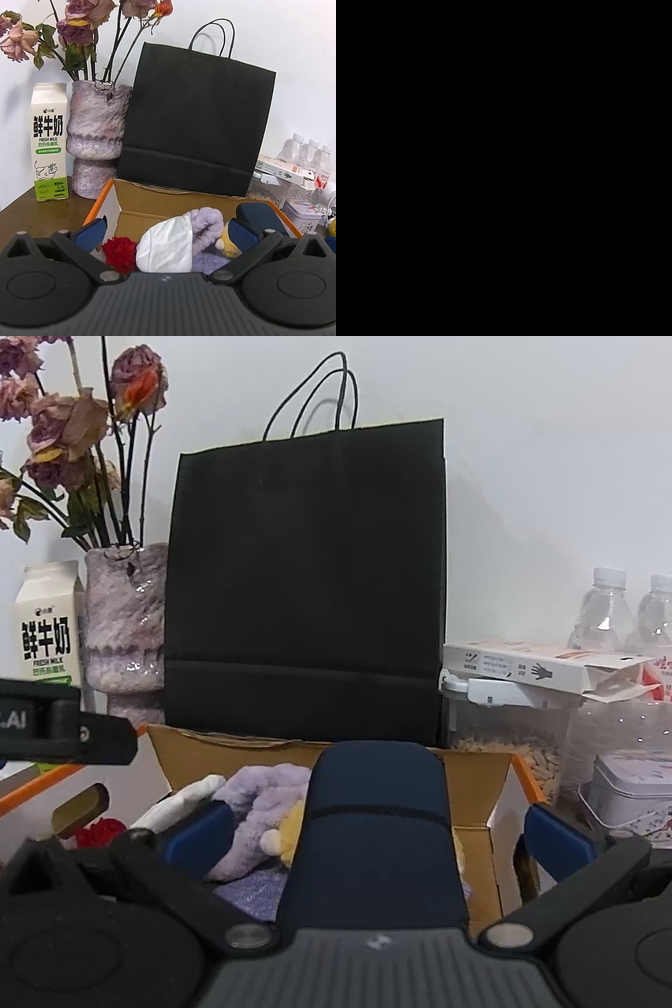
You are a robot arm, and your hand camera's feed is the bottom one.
What distance is the printed tin at (x=650, y=802) from the camera at? Measure in centimetres. Round it.

27

Tell me how far into the scene the spot at pixel (x=122, y=576) sits, measured from the camera. Measure in centimetres. Round it.

40

Checking: how far is the printed tin at (x=650, y=802) from the spot at pixel (x=328, y=433)? Measure in centimetres. Round it.

39

what is distance of the spot at pixel (x=527, y=588) to the camera
Measure in centimetres. Round it.

40

What's the distance to the spot at pixel (x=594, y=375) from the camera position? Measure in centimetres. Round it.

34

